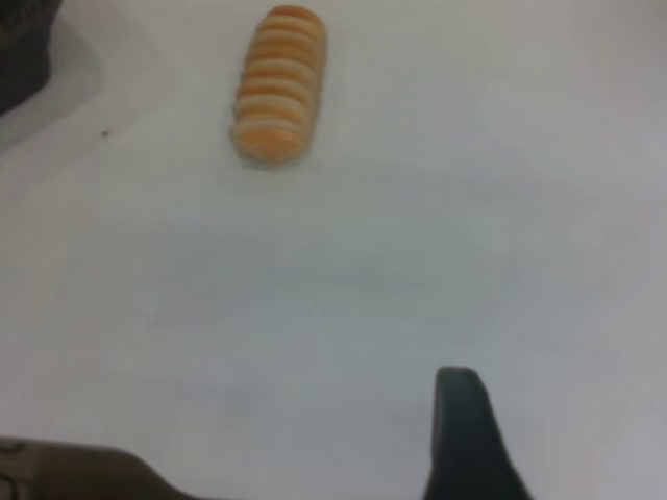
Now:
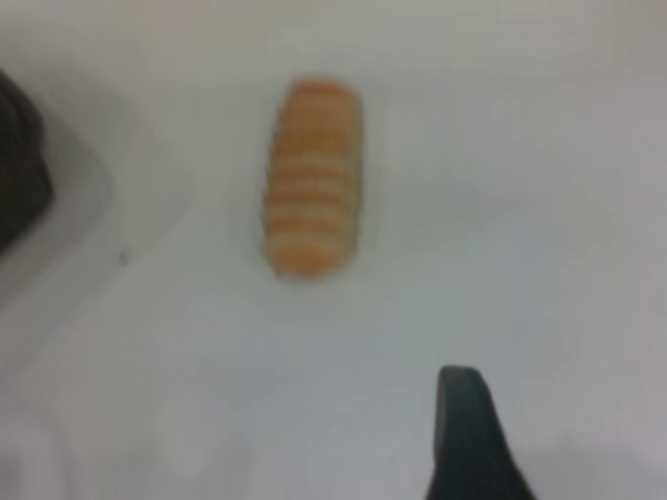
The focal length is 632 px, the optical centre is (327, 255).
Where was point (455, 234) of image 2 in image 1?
[394, 145]
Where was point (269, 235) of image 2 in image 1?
[240, 118]
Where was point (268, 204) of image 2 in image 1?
[241, 95]
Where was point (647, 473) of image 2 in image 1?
[526, 328]
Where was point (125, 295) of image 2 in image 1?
[104, 161]
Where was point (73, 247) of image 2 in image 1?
[60, 119]
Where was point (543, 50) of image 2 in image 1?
[478, 19]
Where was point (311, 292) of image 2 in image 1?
[269, 175]
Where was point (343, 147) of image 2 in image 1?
[310, 60]
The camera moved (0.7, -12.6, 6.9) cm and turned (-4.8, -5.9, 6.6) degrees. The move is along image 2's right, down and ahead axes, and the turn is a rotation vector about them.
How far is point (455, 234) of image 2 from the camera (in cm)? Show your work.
In image 1: (394, 145)
Lens distortion: small
Corrected for the turn = (394, 145) rotated by (4.8, 5.9, -6.6) degrees = (446, 76)
Shift in y = 76 - 234 = -158 px
Pixels from centre = 76 - 255 = -179 px
Depth = (focal length · move down - pixels from centre · move ahead) / shift = (632 · (-12.6) - (-179) · 6.9) / (-158) = (-7963.2 - (-1235.1)) / (-158) = -6728.1 / (-158) = 42.6 cm
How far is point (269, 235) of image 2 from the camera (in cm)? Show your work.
In image 1: (240, 118)
Lens distortion: small
Corrected for the turn = (240, 118) rotated by (4.8, 5.9, -6.6) degrees = (286, 71)
Shift in y = 71 - 235 = -164 px
Pixels from centre = 71 - 255 = -184 px
Depth = (focal length · move down - pixels from centre · move ahead) / shift = (632 · (-12.6) - (-184) · 6.9) / (-164) = (-7963.2 - (-1269.6)) / (-164) = -6693.6 / (-164) = 40.8 cm
